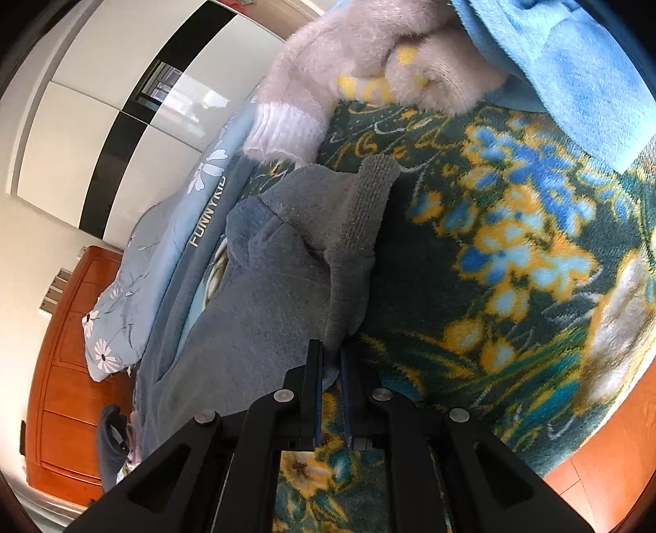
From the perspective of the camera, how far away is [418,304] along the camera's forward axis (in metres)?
0.098

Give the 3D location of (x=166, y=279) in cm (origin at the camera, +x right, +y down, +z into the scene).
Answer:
(-48.9, -0.6, 65.9)

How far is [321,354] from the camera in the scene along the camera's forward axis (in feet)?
0.362

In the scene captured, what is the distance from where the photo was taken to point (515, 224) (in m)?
0.074

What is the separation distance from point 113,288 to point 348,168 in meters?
1.351

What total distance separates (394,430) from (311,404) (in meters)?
0.029

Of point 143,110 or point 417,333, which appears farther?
point 143,110

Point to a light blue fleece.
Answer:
[574,70]

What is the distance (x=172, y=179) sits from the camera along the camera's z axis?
4.944 feet

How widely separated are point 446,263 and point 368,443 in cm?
7.3

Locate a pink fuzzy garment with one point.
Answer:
[349,53]

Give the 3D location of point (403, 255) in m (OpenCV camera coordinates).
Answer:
(0.035, -0.012, 0.110)

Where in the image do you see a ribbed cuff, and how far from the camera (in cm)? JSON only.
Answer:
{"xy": [369, 205], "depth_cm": 10.8}

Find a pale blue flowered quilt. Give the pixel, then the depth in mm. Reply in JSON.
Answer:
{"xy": [172, 230], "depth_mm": 616}

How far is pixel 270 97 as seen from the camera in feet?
0.495

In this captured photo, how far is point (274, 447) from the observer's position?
57mm

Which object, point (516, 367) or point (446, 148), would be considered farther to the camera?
point (446, 148)

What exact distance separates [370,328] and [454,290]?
41mm

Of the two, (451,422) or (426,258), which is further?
(426,258)

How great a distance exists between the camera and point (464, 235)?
0.091 meters

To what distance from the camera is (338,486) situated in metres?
0.092
